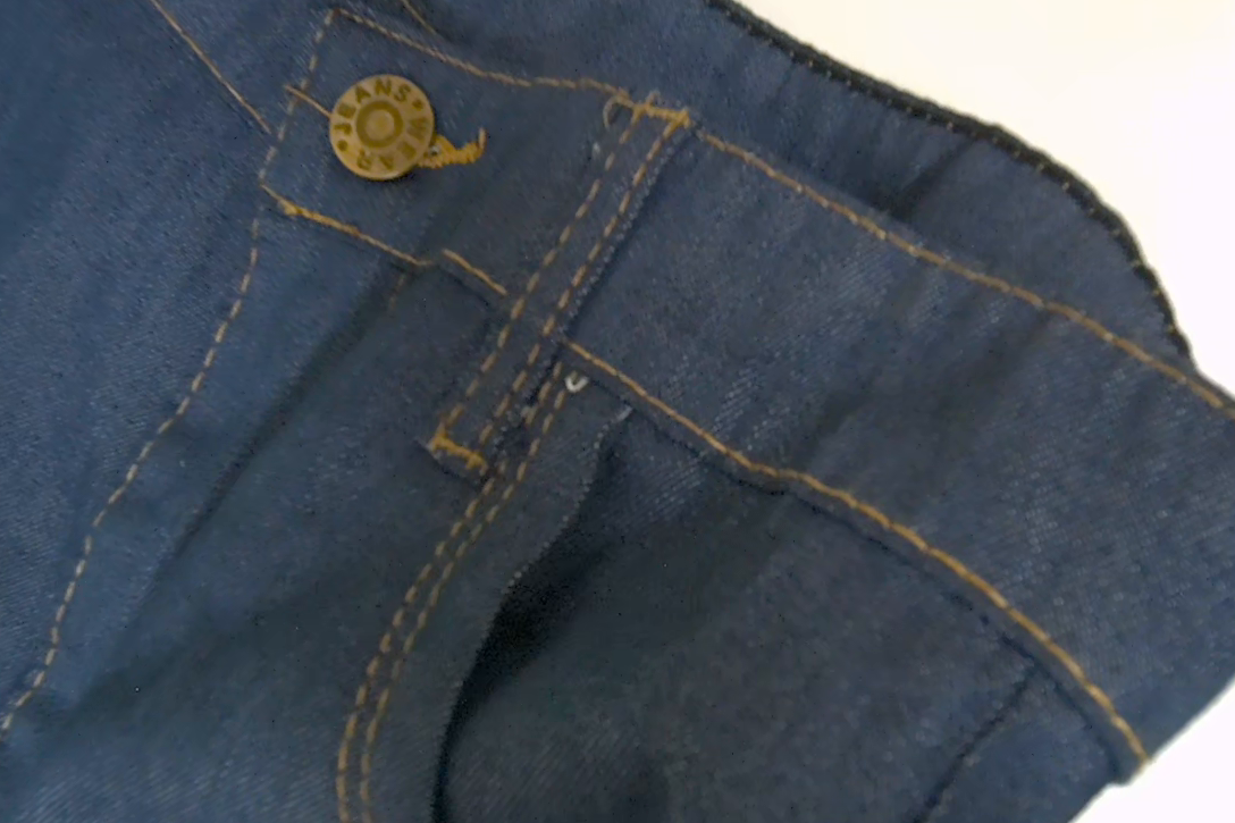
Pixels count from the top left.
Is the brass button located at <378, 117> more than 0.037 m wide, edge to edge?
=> no
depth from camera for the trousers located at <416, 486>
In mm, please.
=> 122 mm
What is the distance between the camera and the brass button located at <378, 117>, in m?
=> 0.14 m
